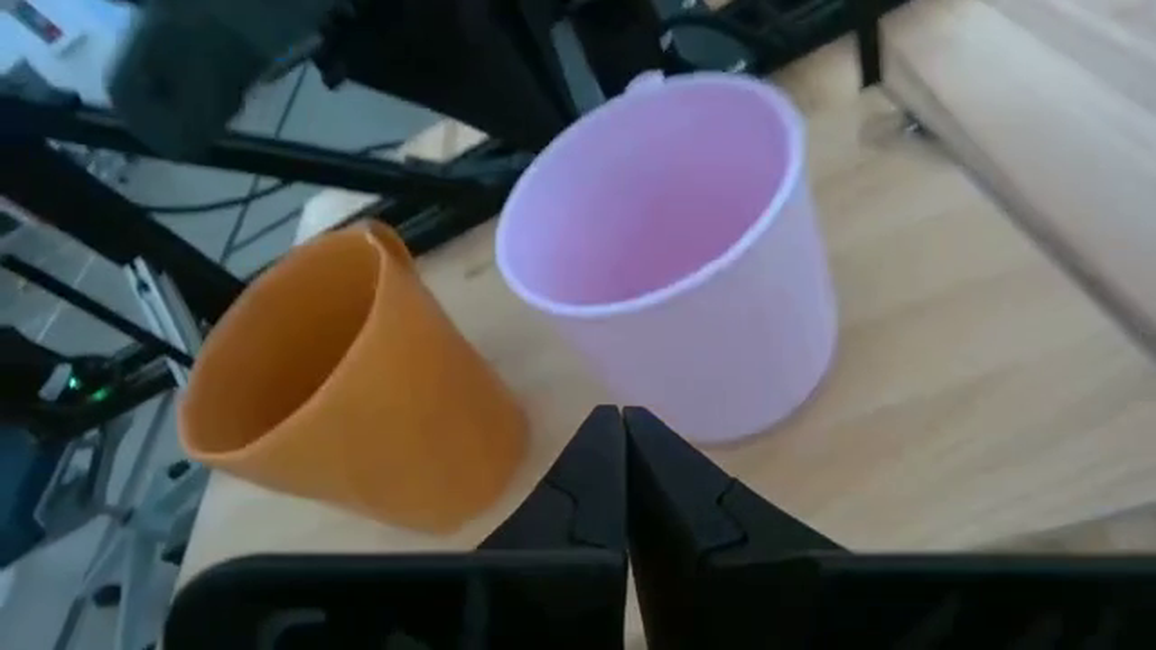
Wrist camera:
**Question:** How much length does the orange mug have? (in cm) Just the number.
**Answer:** 10.9

**Question:** How much is the width of the orange mug? (in cm) Just the number.
**Answer:** 7.7

**Question:** distance from camera to the orange mug? (in cm) Just the number.
**Answer:** 16.3

